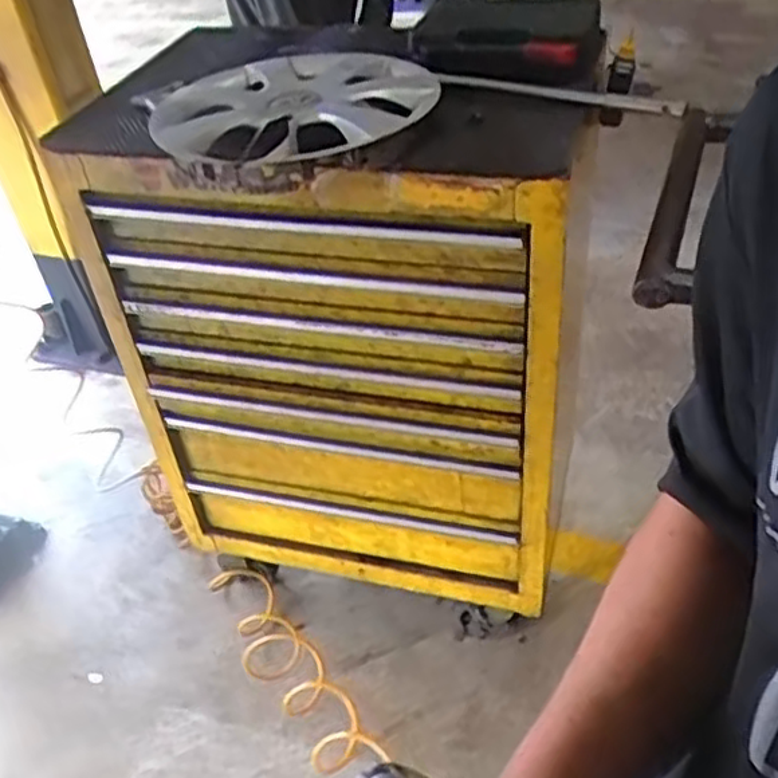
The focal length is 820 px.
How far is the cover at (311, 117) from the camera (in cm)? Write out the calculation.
Opposite edges: (147, 128), (440, 85)
Physical size ≈ 35.0 cm
Size in the image = √((440 − 147)² + (128 − 85)²) = 296 px
Distance = focal length × physical size ÷ size in the image = 820 × 35.0 ÷ 296 = 97.0 cm
